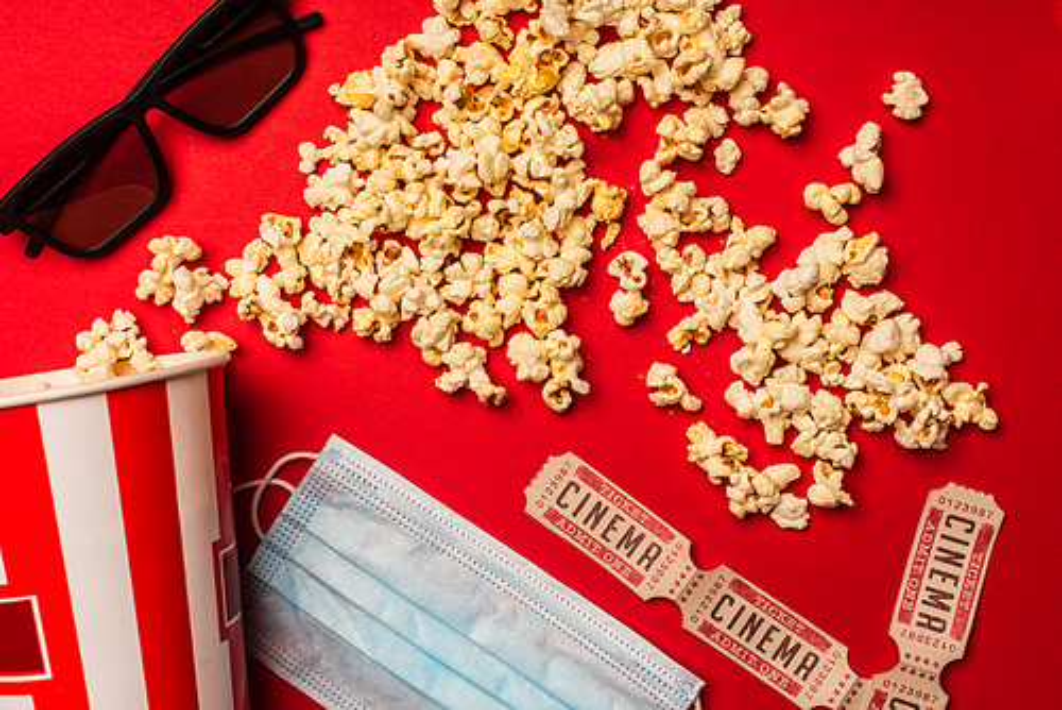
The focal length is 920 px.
What is the true length of the sunglasses lens at (94, 188), not its size in pixels?
(A) 138mm
(B) 221mm
(C) 54mm
(D) 86mm
(C)
